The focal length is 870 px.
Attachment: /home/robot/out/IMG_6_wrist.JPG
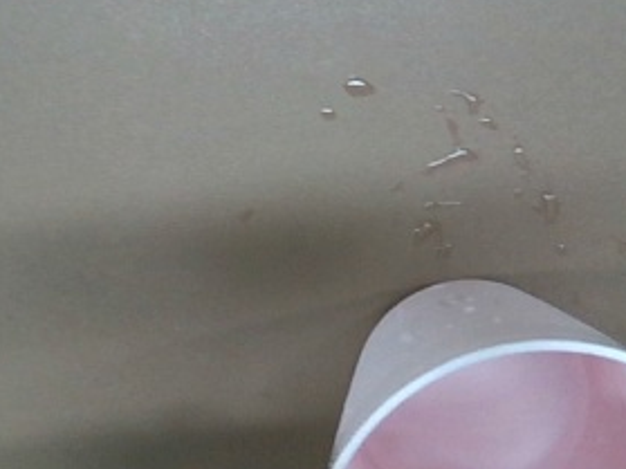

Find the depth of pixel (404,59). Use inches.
8.2in, roughly.
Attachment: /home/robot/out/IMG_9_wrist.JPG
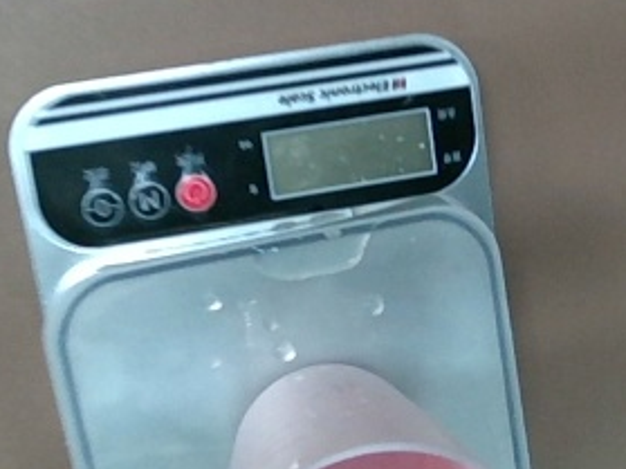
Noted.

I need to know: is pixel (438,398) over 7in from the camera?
yes
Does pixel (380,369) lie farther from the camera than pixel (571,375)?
no
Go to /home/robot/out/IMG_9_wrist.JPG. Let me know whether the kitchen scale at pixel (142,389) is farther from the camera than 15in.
no
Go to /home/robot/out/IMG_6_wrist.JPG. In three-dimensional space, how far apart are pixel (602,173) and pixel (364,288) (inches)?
It's about 2.6in.
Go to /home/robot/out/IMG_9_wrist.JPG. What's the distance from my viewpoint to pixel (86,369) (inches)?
It's about 10.4in away.
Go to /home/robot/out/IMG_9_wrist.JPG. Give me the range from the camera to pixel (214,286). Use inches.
Roughly 10.4in.
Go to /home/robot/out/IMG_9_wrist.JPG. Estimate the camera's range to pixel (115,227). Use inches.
The depth is 10.6in.
